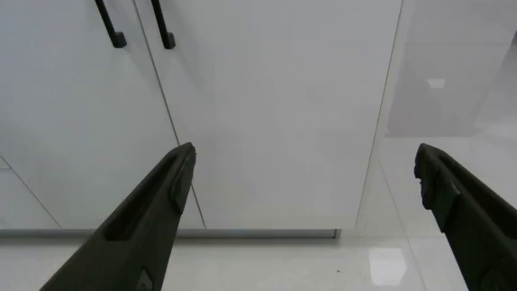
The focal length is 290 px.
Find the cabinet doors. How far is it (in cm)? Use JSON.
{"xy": [269, 104], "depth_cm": 51.2}
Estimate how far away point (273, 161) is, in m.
0.596
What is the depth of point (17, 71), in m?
0.490
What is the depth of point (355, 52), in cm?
44.6
